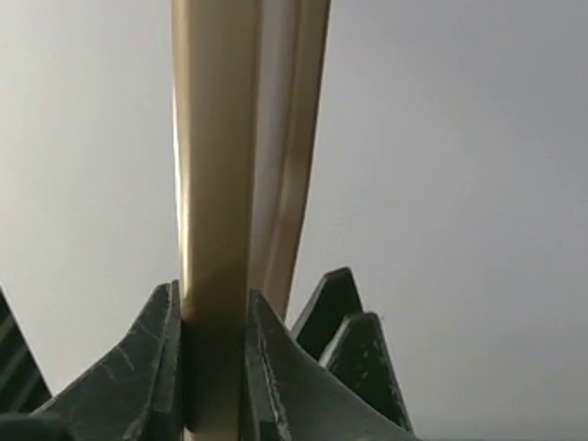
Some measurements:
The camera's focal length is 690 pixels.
From where this photo was taken, how far away is the point at (139, 94) in meters? A rough figure will do. Answer in JSON.
=> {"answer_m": 0.62}
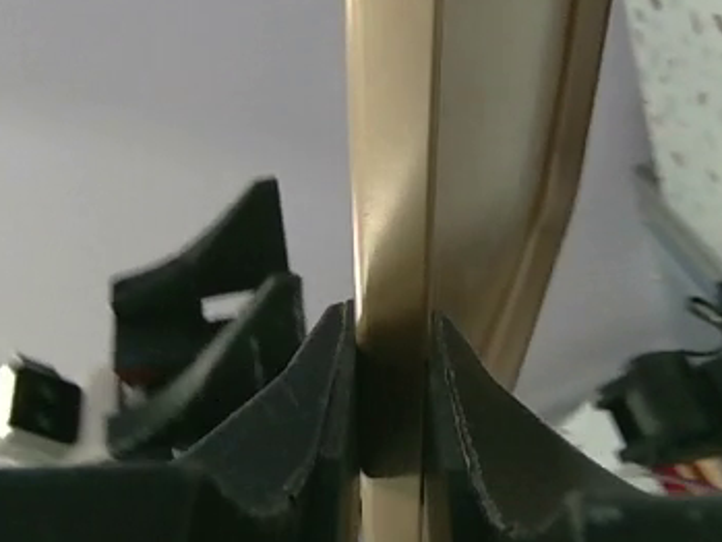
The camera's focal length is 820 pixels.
From where this photo was taken, how far away is the point at (3, 433) in meters? A rough figure will do. Answer in JSON.
=> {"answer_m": 0.40}
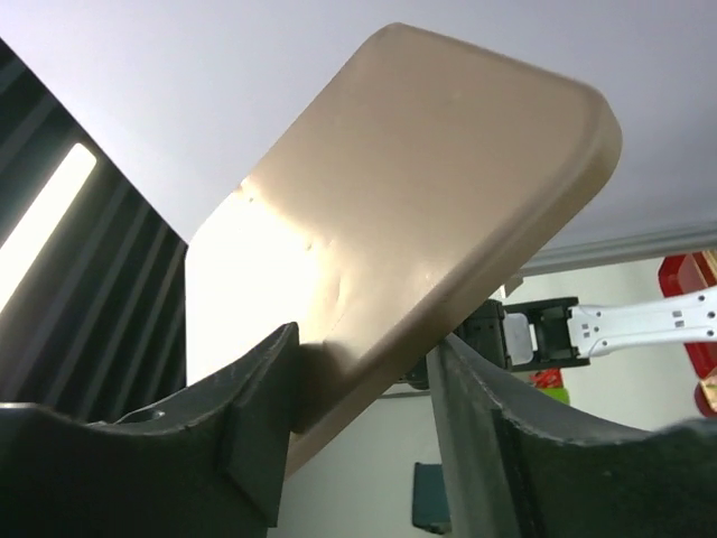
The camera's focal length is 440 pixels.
From where this photo was taken, how far away is the point at (210, 378) in meters? A rough figure will do. Answer in JSON.
=> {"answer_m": 0.09}
